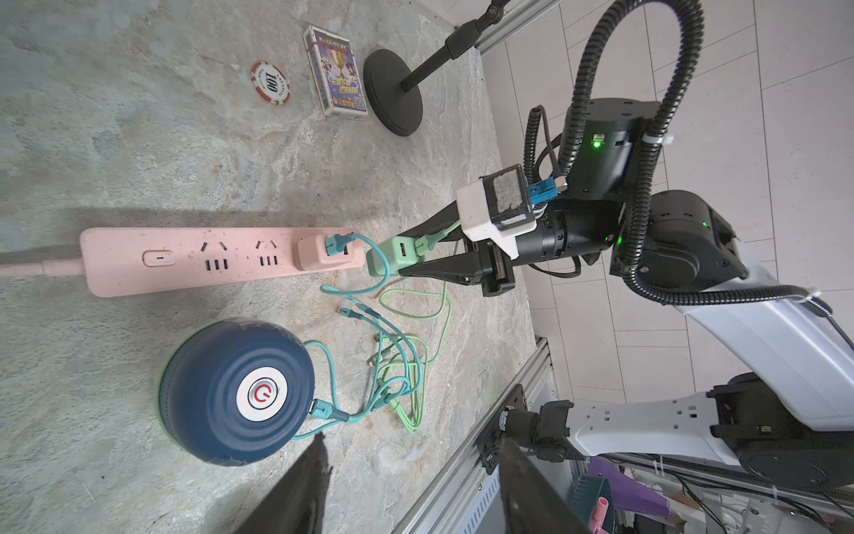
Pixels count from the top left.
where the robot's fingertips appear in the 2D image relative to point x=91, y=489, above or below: Above.
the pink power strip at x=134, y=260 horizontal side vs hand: Left.
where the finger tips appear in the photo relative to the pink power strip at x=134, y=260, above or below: Below.
